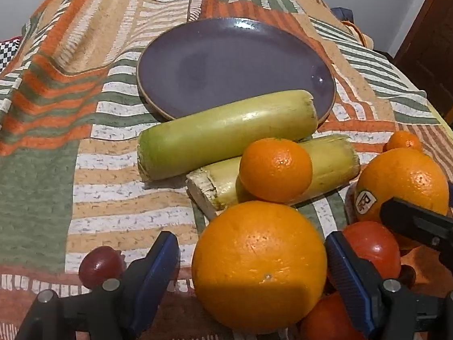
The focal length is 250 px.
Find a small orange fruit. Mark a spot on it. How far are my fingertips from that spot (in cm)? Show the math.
Where the fingertips would meet: at (251, 235), depth ≈ 13.1 cm
Small orange fruit: at (275, 171), depth ≈ 10.6 cm
Forward = object depth - fingertip depth = 10.6 - 13.1 = -2.5 cm
Right of the fingertips ≈ 1.0 cm
Down from the fingertips ≈ -3.4 cm
Total distance = √(forward² + right² + down²) = √((-2.5)² + 1.0² + (-3.4)²) = 4.3 cm
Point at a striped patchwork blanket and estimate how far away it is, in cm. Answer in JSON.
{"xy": [71, 197], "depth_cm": 13.2}
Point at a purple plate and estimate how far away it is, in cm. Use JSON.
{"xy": [198, 65], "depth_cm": 22.2}
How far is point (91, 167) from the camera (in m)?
0.147
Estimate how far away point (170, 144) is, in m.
0.130
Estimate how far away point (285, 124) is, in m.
0.142
